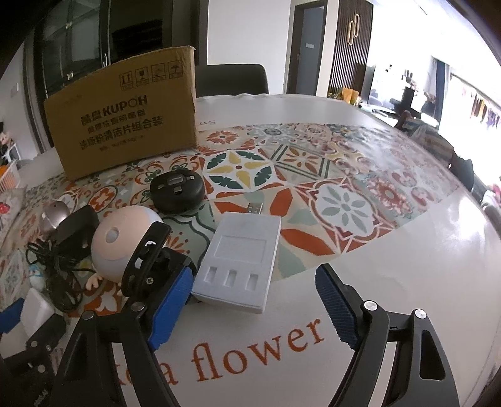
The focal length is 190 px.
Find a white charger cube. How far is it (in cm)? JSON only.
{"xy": [234, 276], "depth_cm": 11.5}
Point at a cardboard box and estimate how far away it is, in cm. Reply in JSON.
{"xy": [131, 110], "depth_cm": 17.8}
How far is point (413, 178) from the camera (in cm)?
26.1
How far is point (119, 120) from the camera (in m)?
0.178
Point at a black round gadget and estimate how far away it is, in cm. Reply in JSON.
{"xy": [176, 191], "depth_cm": 16.0}
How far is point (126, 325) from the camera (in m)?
0.055
